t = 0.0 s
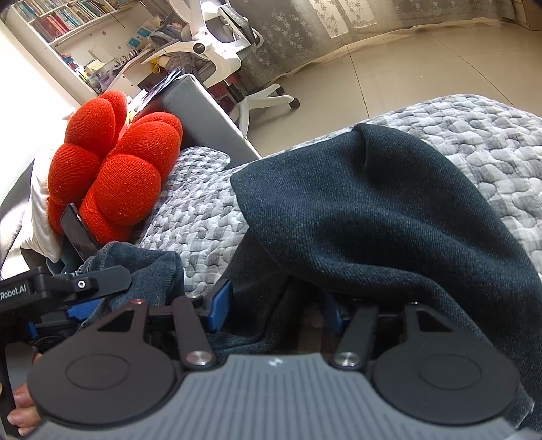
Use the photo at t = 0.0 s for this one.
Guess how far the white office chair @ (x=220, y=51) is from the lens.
approx. 84.0cm
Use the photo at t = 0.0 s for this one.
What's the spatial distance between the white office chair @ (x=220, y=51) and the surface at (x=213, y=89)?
approx. 53.4cm
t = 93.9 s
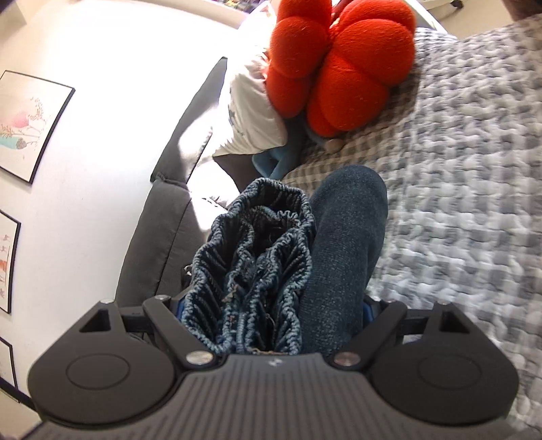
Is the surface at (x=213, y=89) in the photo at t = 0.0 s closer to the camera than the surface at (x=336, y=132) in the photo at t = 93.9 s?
no
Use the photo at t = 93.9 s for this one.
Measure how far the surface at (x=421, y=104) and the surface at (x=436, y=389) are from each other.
approx. 39.7cm
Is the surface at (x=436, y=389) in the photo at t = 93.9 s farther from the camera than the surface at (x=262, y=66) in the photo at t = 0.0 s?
no
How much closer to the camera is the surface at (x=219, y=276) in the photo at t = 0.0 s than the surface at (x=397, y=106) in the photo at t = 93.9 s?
13.6cm
